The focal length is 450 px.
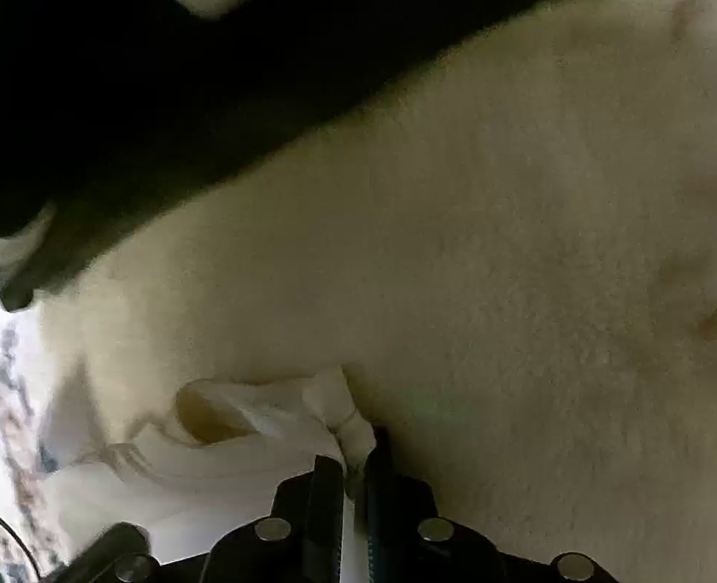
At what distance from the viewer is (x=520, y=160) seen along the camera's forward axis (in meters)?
0.097

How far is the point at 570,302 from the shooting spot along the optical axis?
0.292ft

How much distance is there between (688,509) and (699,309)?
0.142 ft

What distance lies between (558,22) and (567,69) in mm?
15

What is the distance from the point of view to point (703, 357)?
0.072m

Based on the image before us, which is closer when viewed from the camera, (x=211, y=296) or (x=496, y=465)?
(x=496, y=465)

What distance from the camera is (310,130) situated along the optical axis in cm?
12.2

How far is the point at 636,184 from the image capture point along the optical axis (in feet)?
0.272

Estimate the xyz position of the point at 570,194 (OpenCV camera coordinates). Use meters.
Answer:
(0.047, -0.022, 0.091)

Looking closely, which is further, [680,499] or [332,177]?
[332,177]

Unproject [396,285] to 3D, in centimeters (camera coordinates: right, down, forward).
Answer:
(0.9, -0.2, 11.1)

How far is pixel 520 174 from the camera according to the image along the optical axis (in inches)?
3.81

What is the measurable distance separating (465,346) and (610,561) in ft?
0.208

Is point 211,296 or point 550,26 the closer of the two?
point 550,26

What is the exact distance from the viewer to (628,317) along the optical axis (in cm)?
8.2

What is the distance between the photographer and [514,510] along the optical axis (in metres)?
0.091

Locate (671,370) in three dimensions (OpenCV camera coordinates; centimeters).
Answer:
(6.5, 1.5, 7.6)

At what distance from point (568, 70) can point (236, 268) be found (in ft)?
0.358

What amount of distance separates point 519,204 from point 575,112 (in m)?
0.027

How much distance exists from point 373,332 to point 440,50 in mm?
76

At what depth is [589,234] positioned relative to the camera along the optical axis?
0.289 feet
